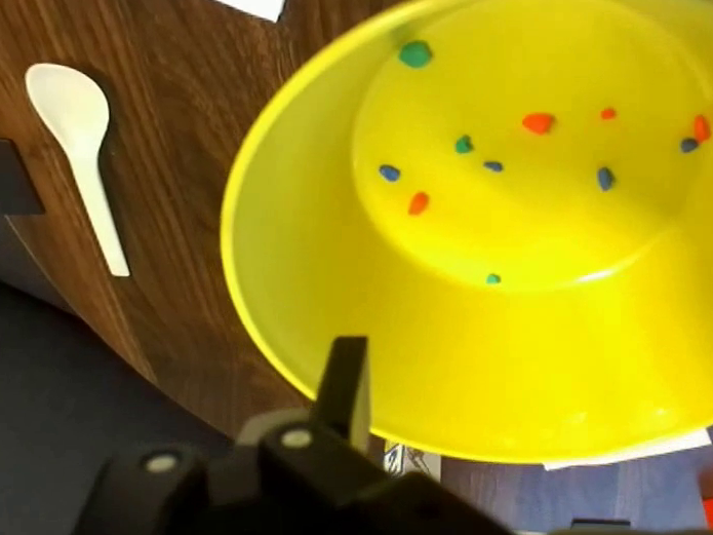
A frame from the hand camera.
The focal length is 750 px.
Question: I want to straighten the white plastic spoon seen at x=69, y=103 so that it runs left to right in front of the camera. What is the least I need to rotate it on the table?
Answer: ~84 degrees

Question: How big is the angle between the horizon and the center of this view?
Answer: ~46 degrees

